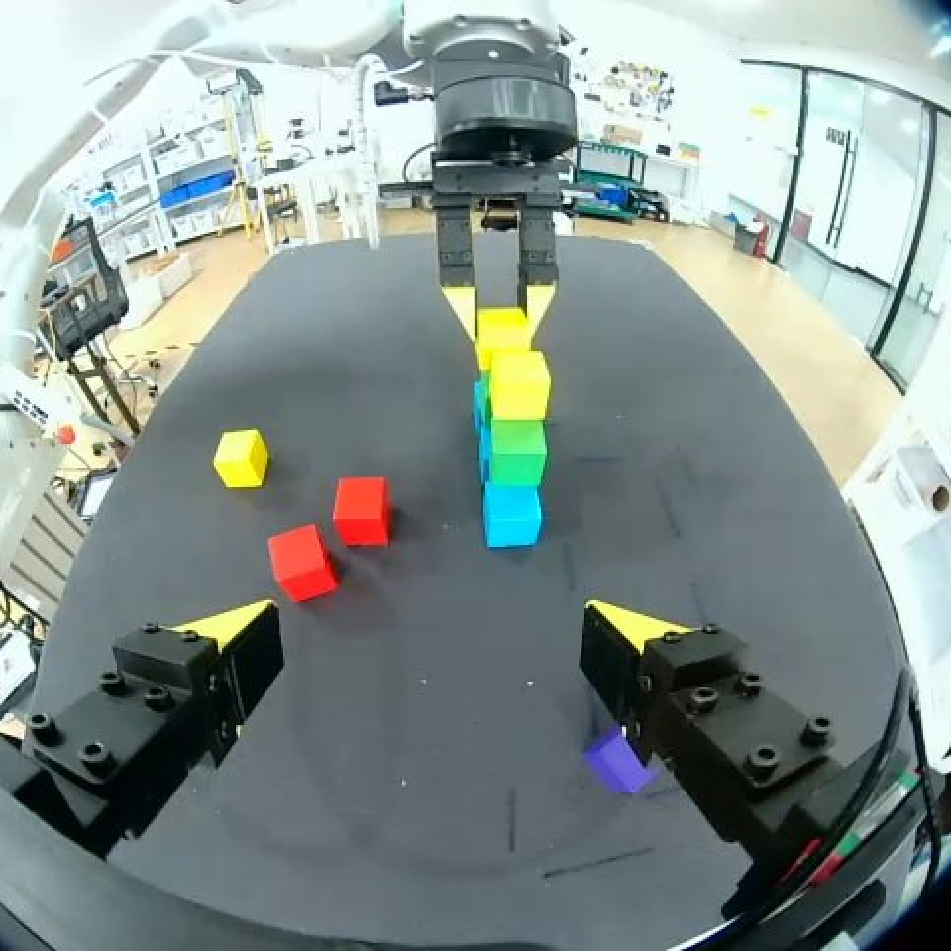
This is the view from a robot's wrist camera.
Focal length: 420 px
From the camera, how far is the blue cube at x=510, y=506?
approx. 23.8 centimeters

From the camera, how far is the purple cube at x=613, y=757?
approx. 14.1 centimeters

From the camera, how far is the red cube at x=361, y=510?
approx. 24.0 centimeters

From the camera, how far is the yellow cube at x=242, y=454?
approx. 27.2 centimeters

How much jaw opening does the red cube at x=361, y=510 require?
approx. 3.3 centimeters

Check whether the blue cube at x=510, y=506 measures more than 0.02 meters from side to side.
yes

